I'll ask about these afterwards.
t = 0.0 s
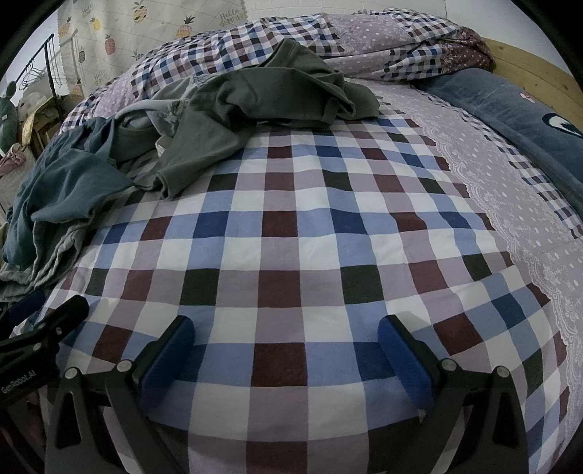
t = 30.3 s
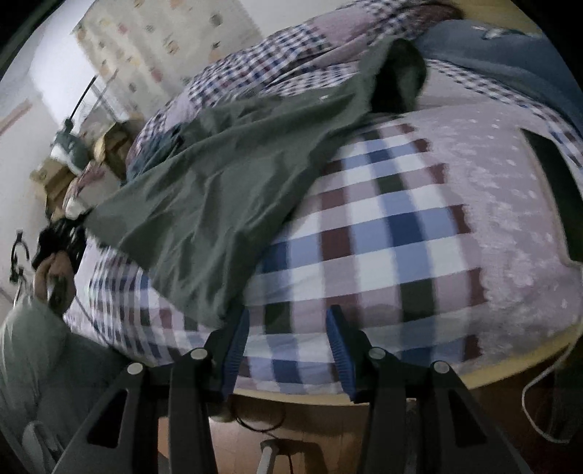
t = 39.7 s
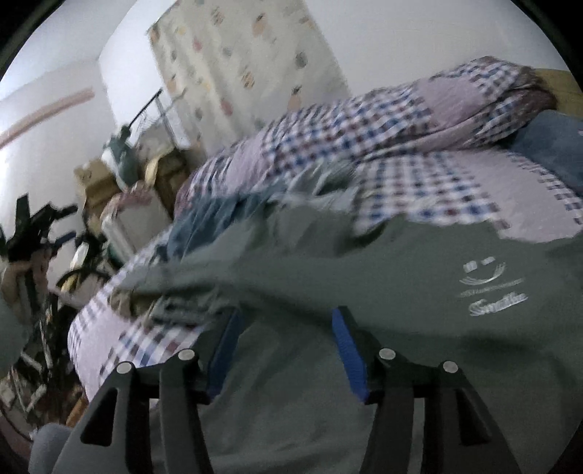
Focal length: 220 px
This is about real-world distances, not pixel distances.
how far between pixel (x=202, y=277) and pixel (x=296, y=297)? 14.9 cm.
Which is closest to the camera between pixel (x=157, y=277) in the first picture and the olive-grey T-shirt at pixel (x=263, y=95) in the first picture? Pixel (x=157, y=277) in the first picture.
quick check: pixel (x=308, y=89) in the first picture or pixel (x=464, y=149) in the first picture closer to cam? Pixel (x=308, y=89) in the first picture.
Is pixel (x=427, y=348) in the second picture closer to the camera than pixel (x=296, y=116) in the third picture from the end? Yes.
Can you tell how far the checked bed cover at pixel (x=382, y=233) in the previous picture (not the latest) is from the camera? 14.4 cm.
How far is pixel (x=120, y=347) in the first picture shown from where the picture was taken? 9.9 cm.
